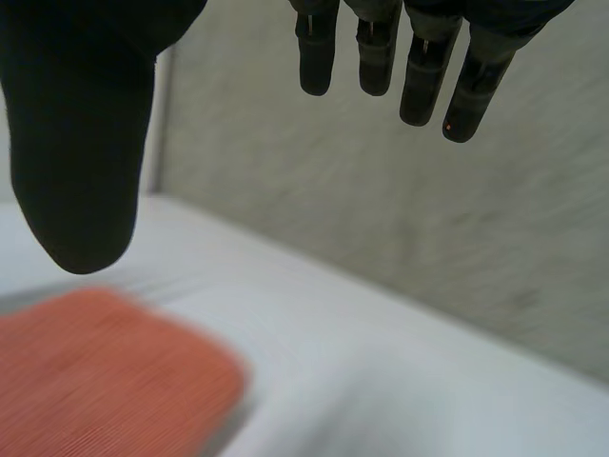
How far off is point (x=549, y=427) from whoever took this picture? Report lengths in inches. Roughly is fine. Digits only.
15
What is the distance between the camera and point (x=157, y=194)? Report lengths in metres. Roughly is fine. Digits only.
0.89
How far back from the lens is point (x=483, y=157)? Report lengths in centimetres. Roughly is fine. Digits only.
52
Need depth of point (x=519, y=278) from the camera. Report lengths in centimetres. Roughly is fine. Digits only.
51
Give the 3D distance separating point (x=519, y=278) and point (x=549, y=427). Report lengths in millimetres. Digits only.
195
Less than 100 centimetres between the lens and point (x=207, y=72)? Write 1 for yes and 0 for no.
1
